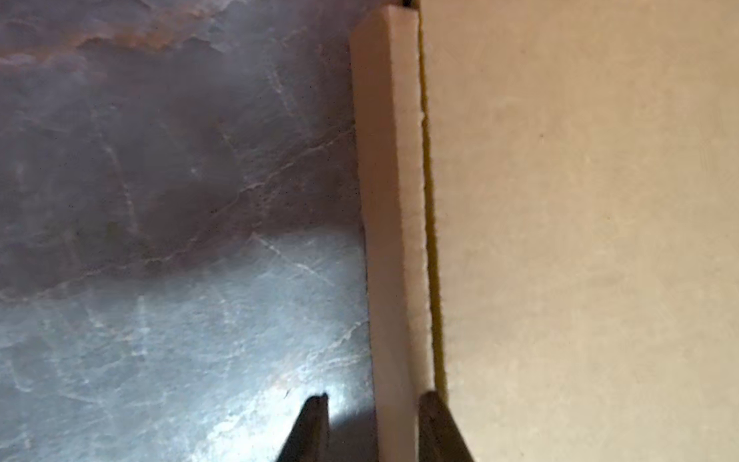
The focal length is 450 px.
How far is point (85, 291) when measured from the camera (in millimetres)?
120

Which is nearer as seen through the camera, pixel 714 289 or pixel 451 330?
pixel 451 330

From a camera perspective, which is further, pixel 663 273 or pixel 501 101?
pixel 663 273

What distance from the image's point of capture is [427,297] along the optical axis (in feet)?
0.33

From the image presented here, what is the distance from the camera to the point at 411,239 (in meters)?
0.10

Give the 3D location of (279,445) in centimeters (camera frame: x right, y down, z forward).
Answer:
(-2.7, 5.9, 14.6)

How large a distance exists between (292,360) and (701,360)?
0.377 feet

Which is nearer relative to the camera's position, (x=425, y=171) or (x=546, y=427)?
(x=425, y=171)

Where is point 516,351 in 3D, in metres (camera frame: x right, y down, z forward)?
(0.034, 0.025, 0.110)

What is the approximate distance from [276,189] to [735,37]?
0.427ft

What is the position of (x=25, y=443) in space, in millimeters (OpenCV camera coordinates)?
(-88, 49, 125)

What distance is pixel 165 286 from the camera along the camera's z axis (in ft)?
0.41

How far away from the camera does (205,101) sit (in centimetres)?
11.7

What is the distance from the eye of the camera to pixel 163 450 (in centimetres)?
13.6

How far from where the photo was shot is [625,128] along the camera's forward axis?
0.11 m

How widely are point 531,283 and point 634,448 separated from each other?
5.6 cm

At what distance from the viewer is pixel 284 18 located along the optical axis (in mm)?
118

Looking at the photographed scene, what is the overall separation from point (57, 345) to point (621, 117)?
0.497ft

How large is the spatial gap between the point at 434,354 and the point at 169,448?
3.29 inches

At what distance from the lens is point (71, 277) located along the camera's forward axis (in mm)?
118

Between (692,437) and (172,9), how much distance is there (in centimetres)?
17.8
